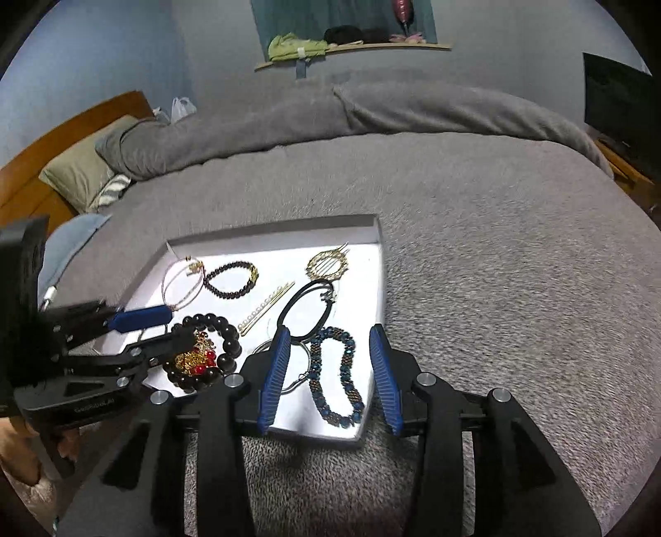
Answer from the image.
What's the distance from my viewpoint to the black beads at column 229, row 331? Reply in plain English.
It's about 0.199 m away.
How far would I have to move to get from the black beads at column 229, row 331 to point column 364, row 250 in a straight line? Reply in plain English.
My estimate is 0.145 m.
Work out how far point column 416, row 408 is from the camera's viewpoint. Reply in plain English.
It's roughly 0.068 m from the lens.
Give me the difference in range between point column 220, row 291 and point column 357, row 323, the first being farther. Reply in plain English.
0.058 m, approximately.
